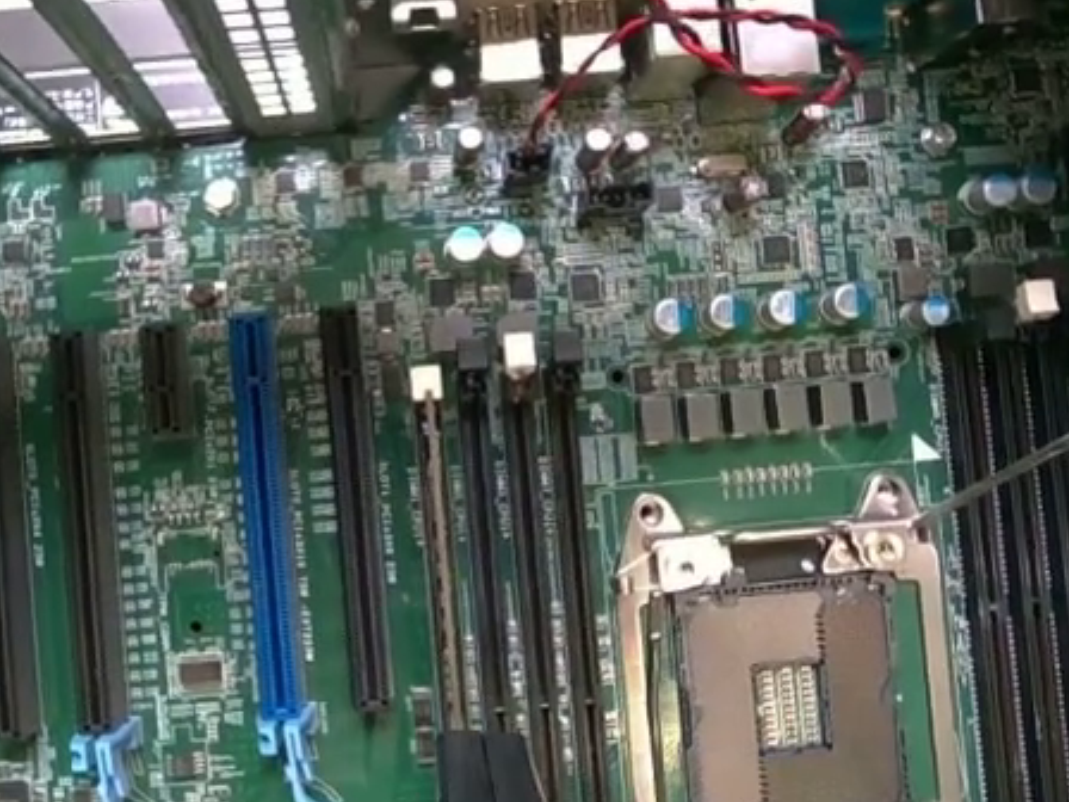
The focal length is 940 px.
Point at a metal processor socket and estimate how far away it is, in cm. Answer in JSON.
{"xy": [795, 695], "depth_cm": 21.8}
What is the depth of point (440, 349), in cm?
21.5
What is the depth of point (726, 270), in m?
0.222
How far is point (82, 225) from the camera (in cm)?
22.1
